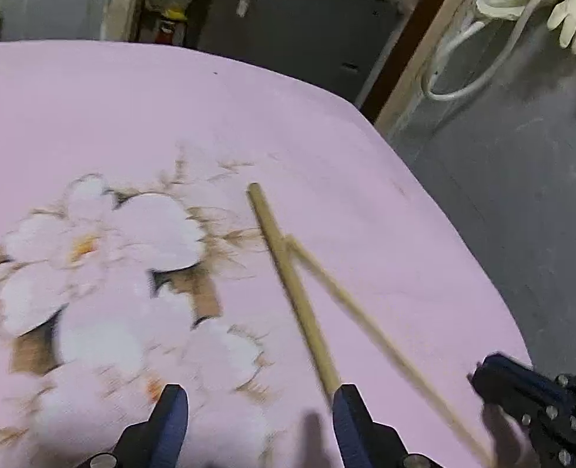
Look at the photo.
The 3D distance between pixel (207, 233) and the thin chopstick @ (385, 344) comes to 10.7 cm.
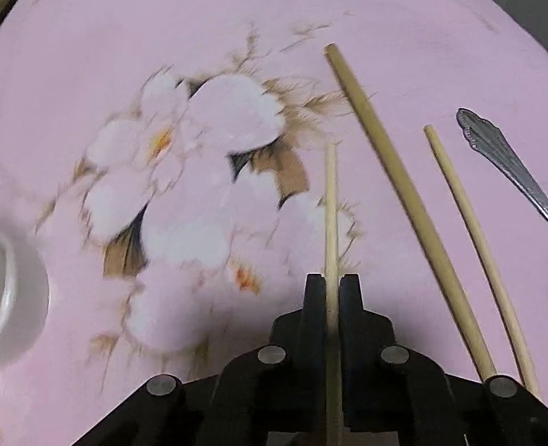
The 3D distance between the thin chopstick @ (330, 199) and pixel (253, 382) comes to 8.7 cm.
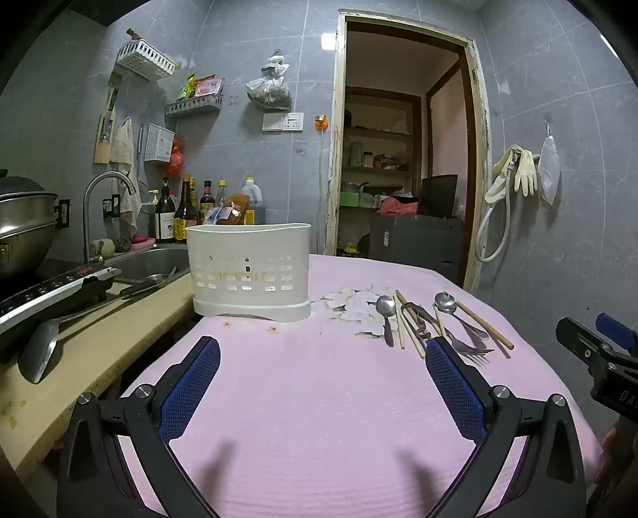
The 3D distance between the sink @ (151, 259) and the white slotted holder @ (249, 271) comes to 66.8 cm.
